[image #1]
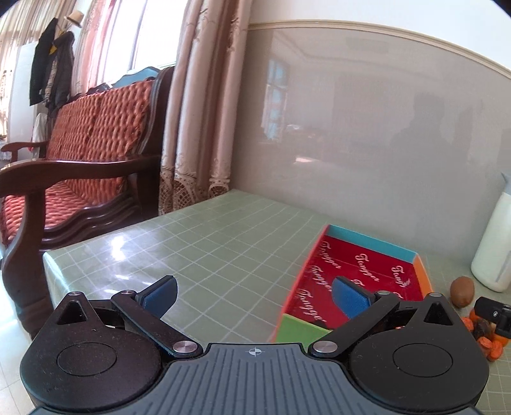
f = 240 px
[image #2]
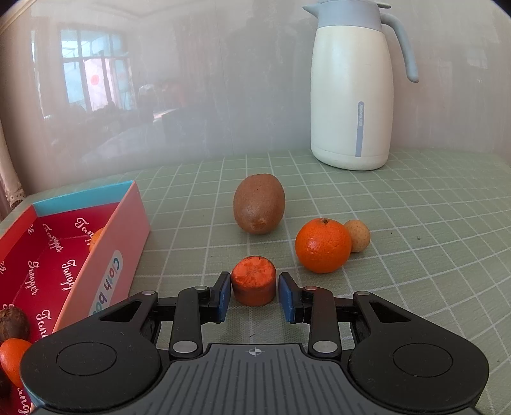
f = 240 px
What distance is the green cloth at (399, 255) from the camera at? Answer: 17.3 cm
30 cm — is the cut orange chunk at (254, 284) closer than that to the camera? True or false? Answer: true
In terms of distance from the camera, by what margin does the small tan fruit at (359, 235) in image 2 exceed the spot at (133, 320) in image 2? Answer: 10.1 cm
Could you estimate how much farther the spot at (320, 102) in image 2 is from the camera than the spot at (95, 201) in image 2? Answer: 7.7 cm
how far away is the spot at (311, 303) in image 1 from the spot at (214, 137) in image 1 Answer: 52.8 cm
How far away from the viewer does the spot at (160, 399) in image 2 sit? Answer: 3.9 cm
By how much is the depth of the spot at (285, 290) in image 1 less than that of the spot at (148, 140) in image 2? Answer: 10.8 cm
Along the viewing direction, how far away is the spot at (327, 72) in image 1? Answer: 50.7 cm
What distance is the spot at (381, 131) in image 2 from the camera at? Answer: 27.7 cm
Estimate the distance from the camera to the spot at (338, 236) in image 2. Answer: 15.4 cm
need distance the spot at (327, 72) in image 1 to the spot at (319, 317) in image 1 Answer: 56.5 cm
